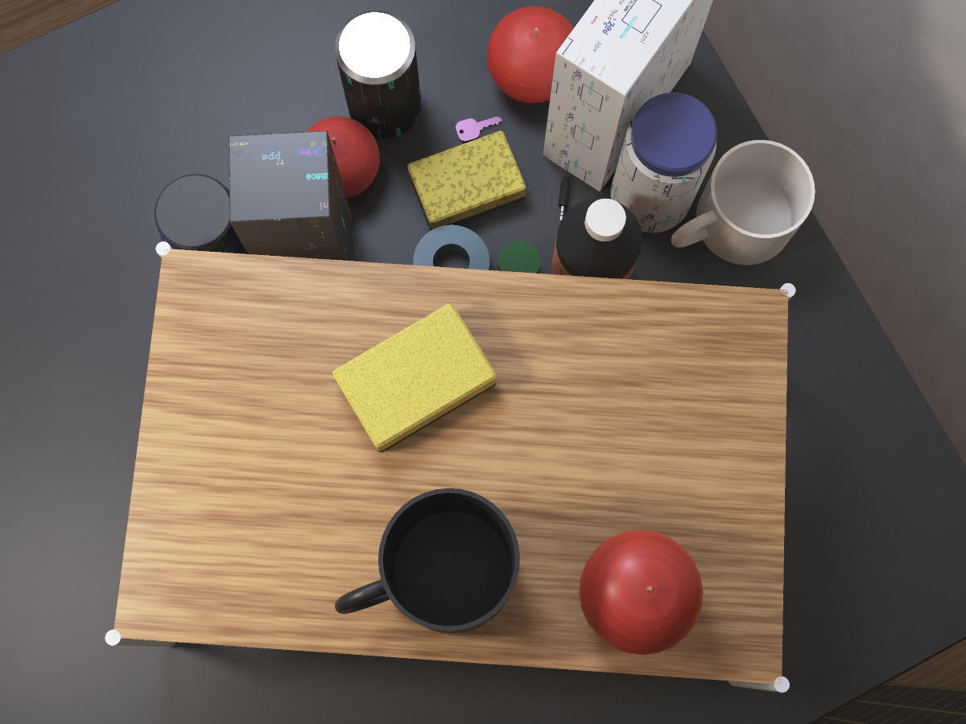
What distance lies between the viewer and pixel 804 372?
1.116 m

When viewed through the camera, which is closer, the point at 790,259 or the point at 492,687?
the point at 492,687

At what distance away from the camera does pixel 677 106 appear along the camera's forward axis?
1011mm

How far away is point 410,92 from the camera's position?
3.589ft

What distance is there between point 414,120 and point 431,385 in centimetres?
33.9

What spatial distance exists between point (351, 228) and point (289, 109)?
0.133m

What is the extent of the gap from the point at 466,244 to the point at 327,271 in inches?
7.68

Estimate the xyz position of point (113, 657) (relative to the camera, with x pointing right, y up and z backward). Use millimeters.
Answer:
(-305, -244, -1061)

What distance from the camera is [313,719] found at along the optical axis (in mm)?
1051

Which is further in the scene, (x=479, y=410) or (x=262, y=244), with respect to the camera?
(x=262, y=244)

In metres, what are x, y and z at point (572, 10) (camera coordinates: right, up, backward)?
(0.083, 0.326, -1.192)

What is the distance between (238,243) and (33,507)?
28.8 cm

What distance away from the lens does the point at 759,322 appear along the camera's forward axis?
95.1 cm

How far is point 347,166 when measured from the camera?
1.093 metres

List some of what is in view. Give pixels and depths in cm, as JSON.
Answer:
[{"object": "jar", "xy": [664, 159], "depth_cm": 100.1}, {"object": "sponge", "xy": [415, 377], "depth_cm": 91.2}]

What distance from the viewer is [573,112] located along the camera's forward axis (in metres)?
1.036

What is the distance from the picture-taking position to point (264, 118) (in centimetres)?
116.7

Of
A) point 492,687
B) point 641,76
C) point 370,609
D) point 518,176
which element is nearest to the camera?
point 370,609
